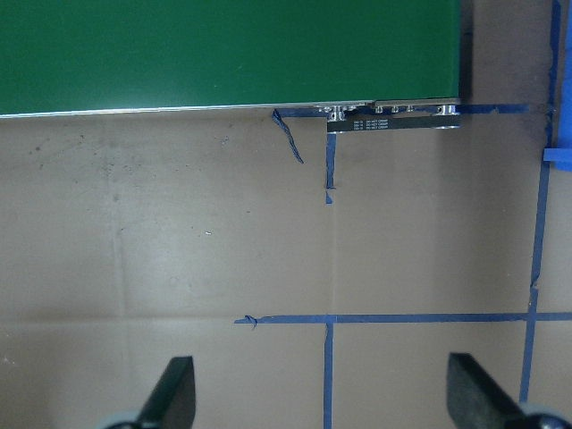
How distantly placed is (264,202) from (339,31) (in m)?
0.194

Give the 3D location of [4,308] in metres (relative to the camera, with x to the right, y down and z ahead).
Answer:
(-0.343, 0.114, 0.499)

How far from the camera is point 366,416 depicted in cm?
51.3

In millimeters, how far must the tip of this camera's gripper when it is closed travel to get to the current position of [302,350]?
358

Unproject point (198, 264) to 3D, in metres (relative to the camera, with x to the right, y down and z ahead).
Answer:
(-0.104, 0.058, 0.486)

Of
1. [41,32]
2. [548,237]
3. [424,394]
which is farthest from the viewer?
[424,394]

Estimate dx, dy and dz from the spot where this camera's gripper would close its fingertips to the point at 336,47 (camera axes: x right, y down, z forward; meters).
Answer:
(0.032, -0.209, 0.218)

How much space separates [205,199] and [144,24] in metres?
0.187

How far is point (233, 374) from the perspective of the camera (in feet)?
1.666

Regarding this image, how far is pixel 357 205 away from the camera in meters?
0.471

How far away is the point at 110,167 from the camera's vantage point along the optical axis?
46.9 cm

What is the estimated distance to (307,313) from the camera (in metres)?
0.493

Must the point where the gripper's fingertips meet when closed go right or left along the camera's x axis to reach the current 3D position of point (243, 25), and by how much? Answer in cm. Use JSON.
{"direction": "left", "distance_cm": 5.2}

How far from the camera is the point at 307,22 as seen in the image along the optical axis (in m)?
0.376

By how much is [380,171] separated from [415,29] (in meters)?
0.150

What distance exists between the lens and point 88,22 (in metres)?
0.379

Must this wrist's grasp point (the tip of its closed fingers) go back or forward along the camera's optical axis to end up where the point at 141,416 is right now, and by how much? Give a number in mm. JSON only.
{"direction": "back", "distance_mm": 48}

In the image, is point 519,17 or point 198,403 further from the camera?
point 198,403

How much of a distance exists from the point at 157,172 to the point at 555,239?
18.08 inches

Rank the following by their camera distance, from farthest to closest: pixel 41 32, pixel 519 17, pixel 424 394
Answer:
pixel 424 394, pixel 519 17, pixel 41 32

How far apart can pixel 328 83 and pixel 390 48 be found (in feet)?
0.208

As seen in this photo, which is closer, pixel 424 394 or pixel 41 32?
pixel 41 32

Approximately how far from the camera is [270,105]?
1.262ft

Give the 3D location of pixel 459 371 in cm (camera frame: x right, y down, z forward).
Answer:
(5.6, 5.1, 13.5)

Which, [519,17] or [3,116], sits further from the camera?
[519,17]

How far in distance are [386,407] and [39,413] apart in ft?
1.428

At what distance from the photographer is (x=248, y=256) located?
0.484 metres
